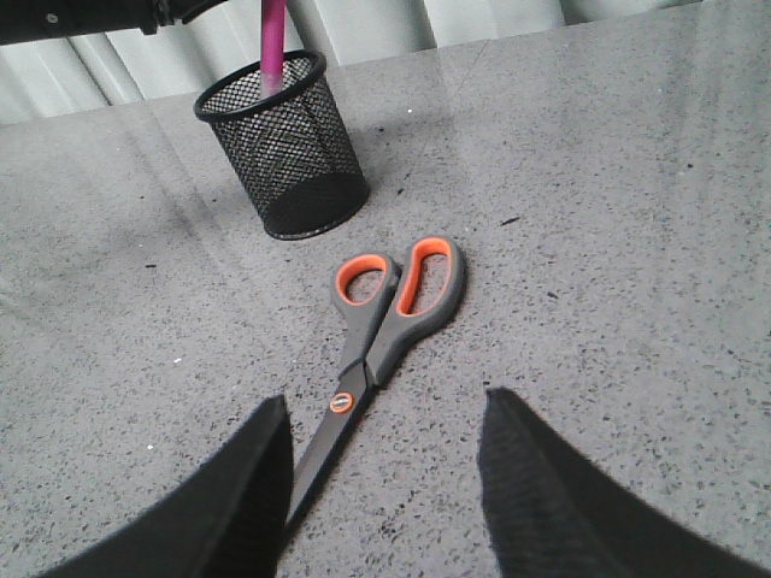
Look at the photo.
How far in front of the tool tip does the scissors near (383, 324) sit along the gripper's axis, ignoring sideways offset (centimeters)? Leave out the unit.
17.1

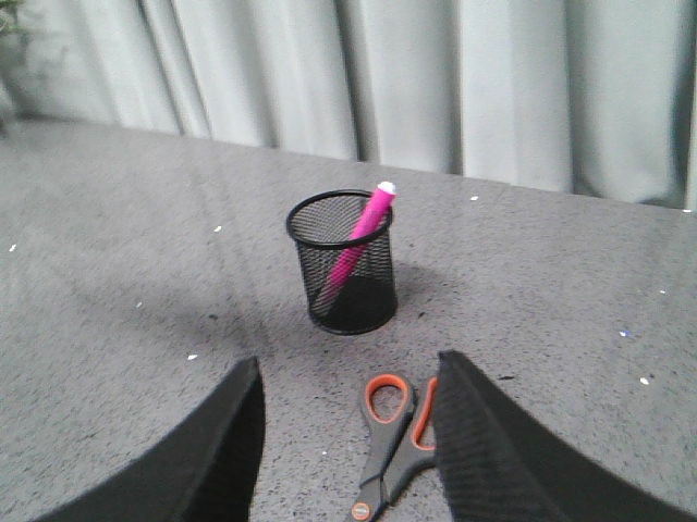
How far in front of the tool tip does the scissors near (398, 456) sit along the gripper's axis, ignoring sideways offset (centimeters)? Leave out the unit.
17.8

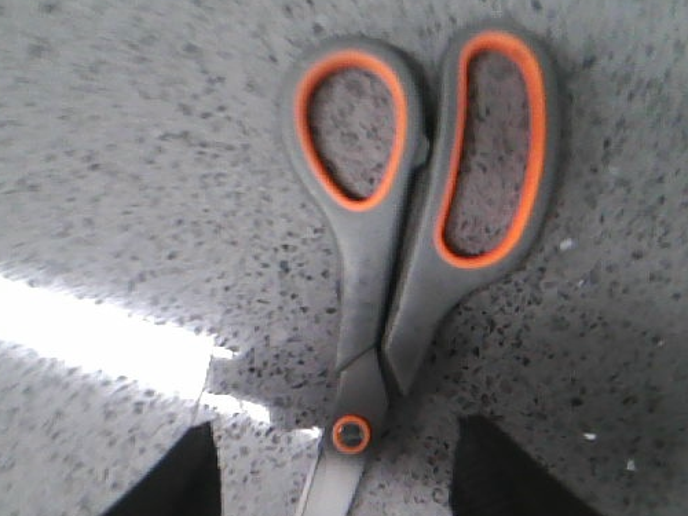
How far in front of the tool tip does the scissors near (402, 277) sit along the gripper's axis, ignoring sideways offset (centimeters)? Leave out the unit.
8.0

